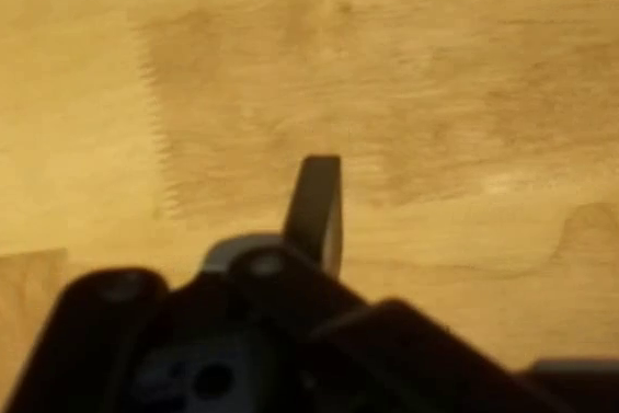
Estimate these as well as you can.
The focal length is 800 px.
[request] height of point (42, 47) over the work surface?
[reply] 0.0 cm.
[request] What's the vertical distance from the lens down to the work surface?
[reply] 22.4 cm.
